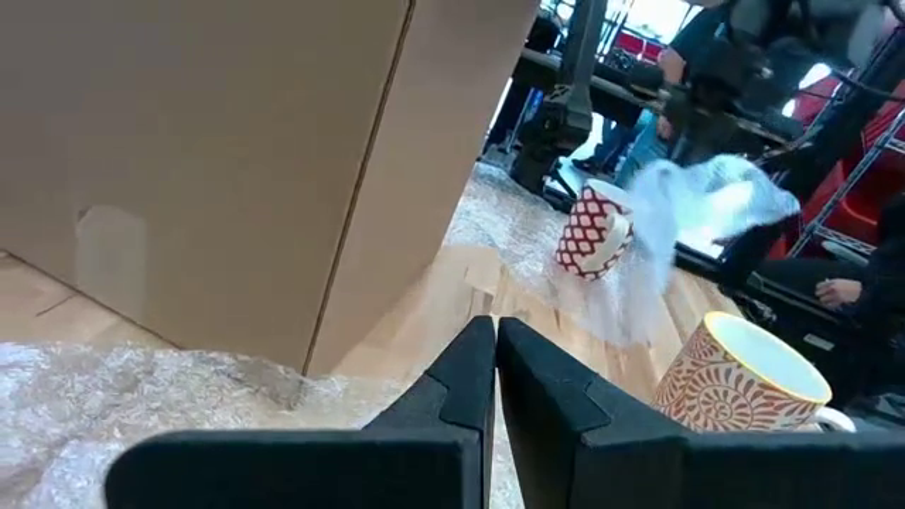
The bubble wrap @ x=89, y=398 within 49 centimetres of the fingers' ends? (yes/no)

Yes

The white handle @ x=617, y=224 within 20 centimetres of the fingers' ends? (yes/no)

No

